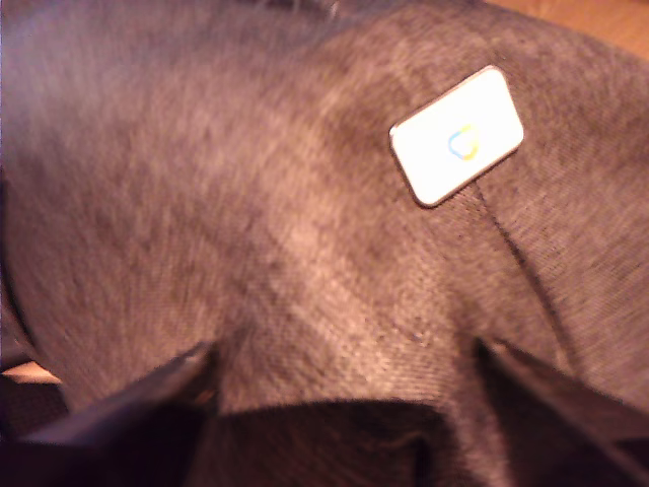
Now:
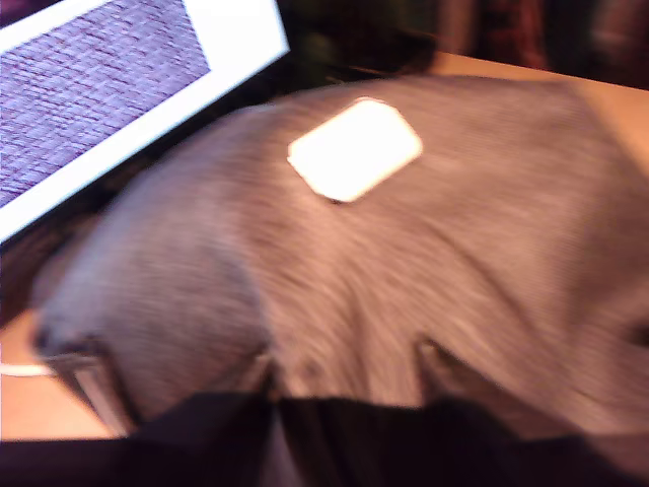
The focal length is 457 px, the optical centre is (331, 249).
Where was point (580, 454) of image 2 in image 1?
on the gripper
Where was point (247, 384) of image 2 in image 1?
on the gripper
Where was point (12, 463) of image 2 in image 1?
on the gripper
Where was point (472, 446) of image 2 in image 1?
on the gripper
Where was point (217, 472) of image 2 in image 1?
on the gripper
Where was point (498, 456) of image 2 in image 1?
on the gripper
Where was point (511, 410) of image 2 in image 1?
on the gripper
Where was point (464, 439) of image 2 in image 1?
on the gripper
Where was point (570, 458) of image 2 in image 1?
on the gripper
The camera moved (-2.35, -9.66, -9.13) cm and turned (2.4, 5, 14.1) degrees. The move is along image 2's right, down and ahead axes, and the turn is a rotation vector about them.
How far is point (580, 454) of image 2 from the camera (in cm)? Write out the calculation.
Match in image 1: it moves with the camera, so can't triangulate
Depth ≈ 5.7 cm
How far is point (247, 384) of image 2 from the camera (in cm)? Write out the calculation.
Match in image 1: it moves with the camera, so can't triangulate
Depth ≈ 10.3 cm
